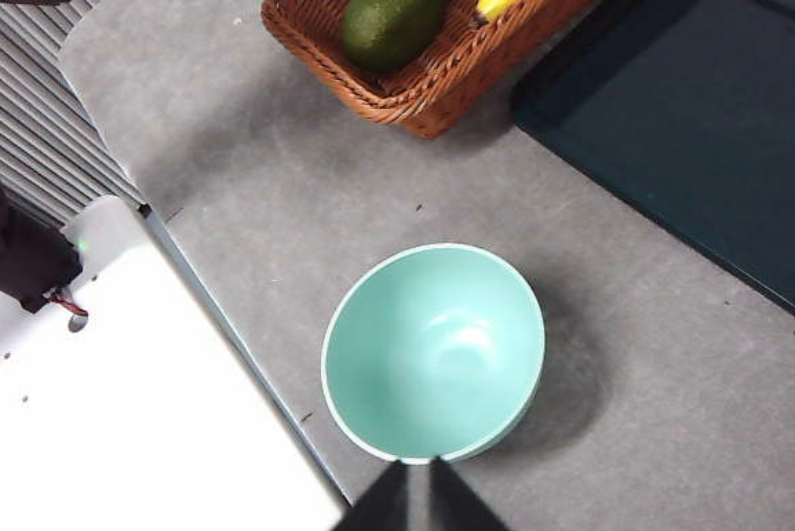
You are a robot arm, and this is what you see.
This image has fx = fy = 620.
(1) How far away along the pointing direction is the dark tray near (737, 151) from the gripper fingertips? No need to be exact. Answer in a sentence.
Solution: Measured along the approach axis, the fingertips are short of the dark tray near (737, 151) by 27cm.
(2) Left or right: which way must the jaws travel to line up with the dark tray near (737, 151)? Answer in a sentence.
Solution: Relative to my fingers, the dark tray near (737, 151) is on my right.
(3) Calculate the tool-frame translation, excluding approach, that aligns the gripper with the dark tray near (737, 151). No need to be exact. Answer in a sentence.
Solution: To line the gripper up with the dark tray near (737, 151) in its own frame, it should move 18cm to the right and 4cm up.
